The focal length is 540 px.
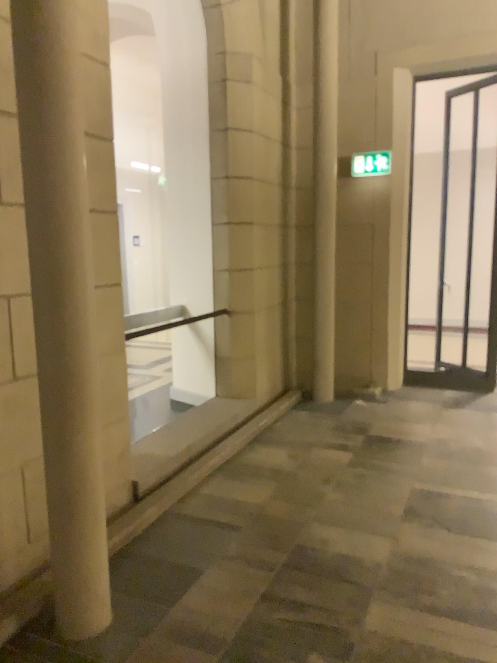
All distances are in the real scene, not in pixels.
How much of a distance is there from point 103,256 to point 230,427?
193cm

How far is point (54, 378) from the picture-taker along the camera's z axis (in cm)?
201

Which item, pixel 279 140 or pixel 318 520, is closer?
pixel 318 520

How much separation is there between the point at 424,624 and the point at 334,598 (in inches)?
14.7

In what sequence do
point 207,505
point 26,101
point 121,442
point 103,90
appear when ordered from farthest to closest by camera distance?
1. point 121,442
2. point 207,505
3. point 103,90
4. point 26,101

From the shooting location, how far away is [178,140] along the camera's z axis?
16.2 ft

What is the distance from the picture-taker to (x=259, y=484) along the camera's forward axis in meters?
3.43

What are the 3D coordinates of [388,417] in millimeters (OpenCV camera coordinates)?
(1212, 798, 4664)

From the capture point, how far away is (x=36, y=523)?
8.43ft

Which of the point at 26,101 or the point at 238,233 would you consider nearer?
the point at 26,101

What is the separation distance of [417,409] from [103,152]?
11.3 feet

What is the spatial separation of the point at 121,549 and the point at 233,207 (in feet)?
9.86

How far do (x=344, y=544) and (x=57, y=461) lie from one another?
1517 mm

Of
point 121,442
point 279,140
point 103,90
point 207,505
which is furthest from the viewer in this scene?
point 279,140

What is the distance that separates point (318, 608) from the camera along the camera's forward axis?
2.25 metres

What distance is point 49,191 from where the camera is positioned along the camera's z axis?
1.90 meters

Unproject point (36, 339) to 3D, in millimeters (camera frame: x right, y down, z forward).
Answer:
(-792, 56, 2031)

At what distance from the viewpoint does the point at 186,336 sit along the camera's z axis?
4848 mm

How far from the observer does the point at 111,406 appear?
10.3 ft

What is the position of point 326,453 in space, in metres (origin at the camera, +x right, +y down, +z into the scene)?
(0.57, 0.93, 3.90)

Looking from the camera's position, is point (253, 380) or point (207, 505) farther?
point (253, 380)

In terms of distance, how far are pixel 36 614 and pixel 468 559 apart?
1.97 meters

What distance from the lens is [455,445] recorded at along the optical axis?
400cm
